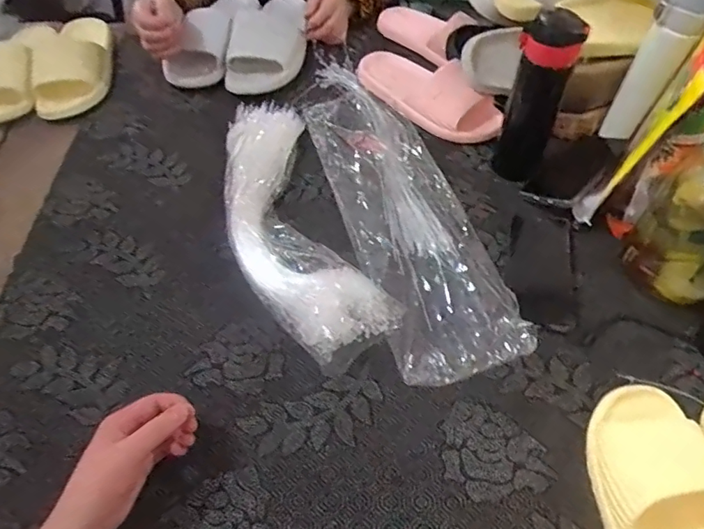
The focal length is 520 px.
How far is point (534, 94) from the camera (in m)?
0.623
